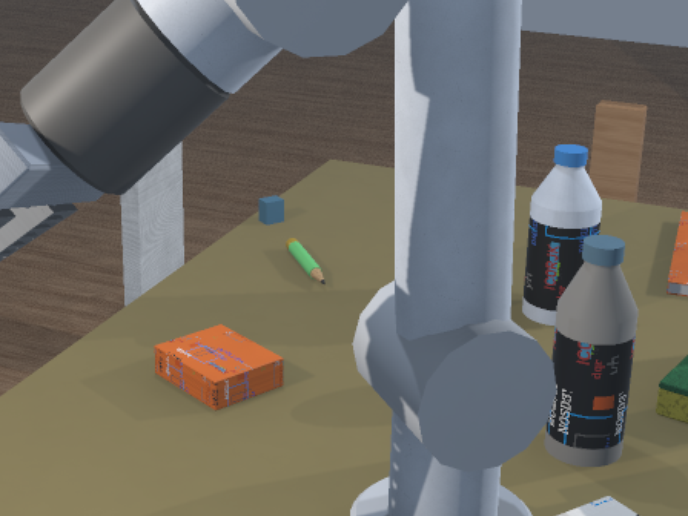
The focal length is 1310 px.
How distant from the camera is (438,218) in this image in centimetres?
74.5

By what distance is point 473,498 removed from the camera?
818 mm

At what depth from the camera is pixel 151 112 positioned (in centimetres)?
61.3

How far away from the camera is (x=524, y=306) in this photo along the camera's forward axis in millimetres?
1247

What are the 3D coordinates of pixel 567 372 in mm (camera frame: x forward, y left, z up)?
(968, -166, -85)

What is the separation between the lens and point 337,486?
0.954m

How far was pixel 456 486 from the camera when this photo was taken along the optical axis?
0.810 metres

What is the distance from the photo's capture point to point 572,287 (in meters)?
0.961

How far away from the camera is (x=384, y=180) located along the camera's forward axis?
1618 mm

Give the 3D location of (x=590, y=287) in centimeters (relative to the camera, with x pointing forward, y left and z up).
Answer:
(94.8, -17.9, -2.2)

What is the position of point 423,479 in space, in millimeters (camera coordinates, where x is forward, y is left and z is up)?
(814, -49, -138)

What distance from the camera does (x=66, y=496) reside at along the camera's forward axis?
36.70 inches
